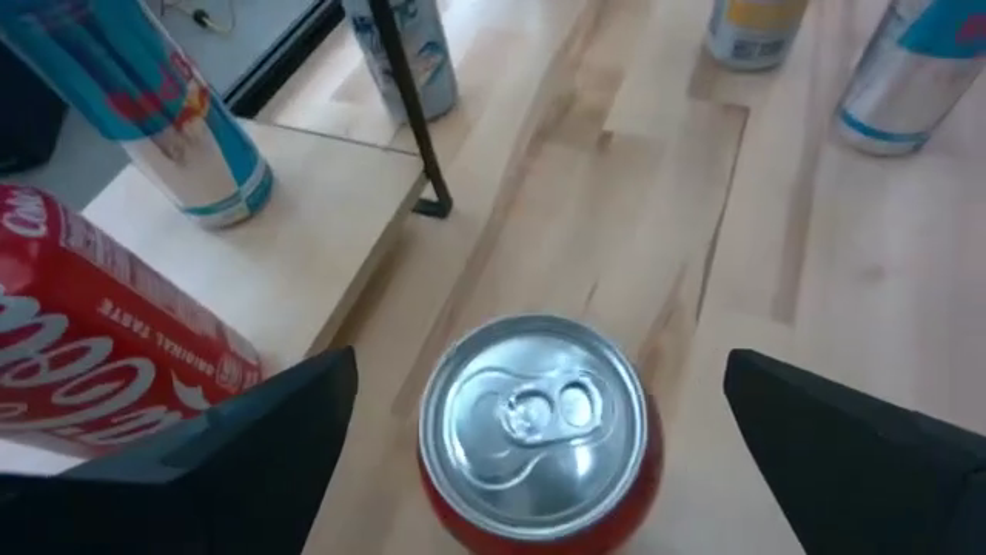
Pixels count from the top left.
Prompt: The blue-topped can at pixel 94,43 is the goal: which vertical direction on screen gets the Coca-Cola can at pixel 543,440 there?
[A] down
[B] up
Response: [B] up

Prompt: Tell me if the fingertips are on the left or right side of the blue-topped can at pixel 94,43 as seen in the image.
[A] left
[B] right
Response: [B] right

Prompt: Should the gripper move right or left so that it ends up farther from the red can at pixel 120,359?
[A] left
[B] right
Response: [B] right

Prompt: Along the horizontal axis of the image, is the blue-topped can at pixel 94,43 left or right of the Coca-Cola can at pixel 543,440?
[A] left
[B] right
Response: [A] left

